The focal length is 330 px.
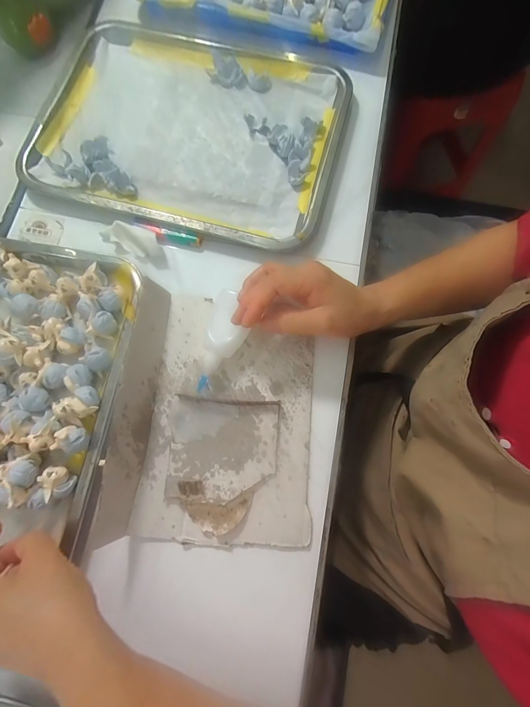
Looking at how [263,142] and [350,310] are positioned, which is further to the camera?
[263,142]

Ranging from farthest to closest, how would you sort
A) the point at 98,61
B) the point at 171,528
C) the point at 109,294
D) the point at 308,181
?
1. the point at 98,61
2. the point at 308,181
3. the point at 109,294
4. the point at 171,528

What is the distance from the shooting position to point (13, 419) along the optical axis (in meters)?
0.282

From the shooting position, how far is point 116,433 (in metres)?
0.279

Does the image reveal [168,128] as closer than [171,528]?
No

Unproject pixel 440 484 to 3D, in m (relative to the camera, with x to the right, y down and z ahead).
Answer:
(0.127, 0.095, 0.239)

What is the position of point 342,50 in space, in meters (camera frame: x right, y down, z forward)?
(0.098, -0.381, 0.416)

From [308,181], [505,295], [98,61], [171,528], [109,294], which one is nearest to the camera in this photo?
[505,295]

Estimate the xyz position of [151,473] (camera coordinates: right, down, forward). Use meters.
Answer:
(-0.107, 0.113, 0.312)

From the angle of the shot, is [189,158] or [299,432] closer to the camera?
[299,432]

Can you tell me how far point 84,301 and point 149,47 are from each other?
356mm

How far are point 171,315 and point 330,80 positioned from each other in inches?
13.65

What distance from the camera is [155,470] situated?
0.312 meters

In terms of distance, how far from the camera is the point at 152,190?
0.390 metres

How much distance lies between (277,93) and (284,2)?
0.378 feet

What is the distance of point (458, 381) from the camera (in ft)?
0.673

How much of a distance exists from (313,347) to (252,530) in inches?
7.18

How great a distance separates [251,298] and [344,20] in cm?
40.1

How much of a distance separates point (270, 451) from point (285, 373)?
0.078 metres

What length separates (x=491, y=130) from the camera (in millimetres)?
943

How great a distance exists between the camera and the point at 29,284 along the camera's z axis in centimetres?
34.0

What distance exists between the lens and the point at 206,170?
0.394 metres

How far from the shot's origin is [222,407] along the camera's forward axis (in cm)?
32.4
